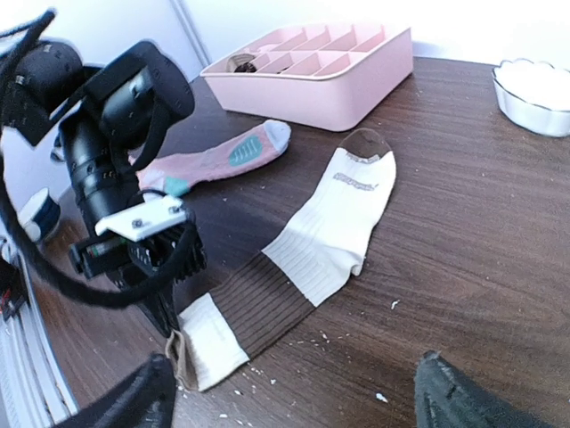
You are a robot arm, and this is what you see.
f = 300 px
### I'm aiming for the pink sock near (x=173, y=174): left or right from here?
Left.

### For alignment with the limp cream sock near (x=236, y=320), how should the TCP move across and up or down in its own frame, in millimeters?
Left 45mm, down 89mm.

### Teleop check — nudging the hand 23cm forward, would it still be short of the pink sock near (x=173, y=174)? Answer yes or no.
Yes.

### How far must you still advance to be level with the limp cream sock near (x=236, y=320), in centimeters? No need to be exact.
12cm.

